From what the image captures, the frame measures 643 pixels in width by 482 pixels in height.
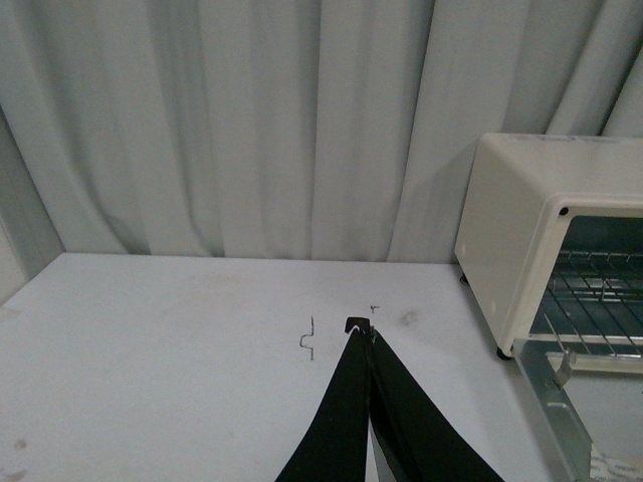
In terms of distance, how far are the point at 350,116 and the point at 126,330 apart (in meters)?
0.378

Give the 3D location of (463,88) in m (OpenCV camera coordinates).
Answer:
(0.167, -0.185, 0.467)

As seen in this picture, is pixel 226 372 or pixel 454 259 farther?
pixel 454 259

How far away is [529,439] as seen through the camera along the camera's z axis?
36.6 cm

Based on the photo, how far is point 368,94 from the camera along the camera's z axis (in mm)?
474

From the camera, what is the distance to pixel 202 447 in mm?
359

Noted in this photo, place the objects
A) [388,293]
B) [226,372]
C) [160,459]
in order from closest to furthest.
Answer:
[160,459] < [226,372] < [388,293]

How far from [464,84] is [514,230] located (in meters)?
0.185

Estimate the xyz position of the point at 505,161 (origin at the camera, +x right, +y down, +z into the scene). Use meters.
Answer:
(0.198, -0.092, 0.427)

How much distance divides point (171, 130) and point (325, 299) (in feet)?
0.966

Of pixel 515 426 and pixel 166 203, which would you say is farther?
pixel 166 203

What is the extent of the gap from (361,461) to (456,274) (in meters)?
0.576

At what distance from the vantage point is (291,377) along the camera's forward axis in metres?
0.432

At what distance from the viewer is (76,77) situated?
1.574 feet

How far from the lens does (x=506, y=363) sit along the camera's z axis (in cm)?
44.9

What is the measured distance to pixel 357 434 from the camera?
0.214 feet

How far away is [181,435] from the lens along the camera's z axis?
369mm

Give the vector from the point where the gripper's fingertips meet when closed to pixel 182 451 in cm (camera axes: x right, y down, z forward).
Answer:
(-13.3, 16.1, 25.4)

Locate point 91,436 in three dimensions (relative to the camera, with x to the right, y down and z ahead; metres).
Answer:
(-0.211, 0.174, 0.365)

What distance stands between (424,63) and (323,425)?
0.467m

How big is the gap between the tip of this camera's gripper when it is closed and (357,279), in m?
0.485

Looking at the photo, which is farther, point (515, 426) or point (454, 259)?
point (454, 259)

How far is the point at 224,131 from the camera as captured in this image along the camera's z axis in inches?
19.64

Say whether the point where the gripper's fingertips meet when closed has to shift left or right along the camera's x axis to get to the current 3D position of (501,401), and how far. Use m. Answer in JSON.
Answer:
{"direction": "right", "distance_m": 0.174}

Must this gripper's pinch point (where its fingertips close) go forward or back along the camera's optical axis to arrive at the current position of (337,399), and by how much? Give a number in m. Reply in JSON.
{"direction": "back", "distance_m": 0.029}

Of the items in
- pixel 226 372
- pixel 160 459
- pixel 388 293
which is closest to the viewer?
pixel 160 459

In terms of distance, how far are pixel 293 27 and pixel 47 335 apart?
0.460 m
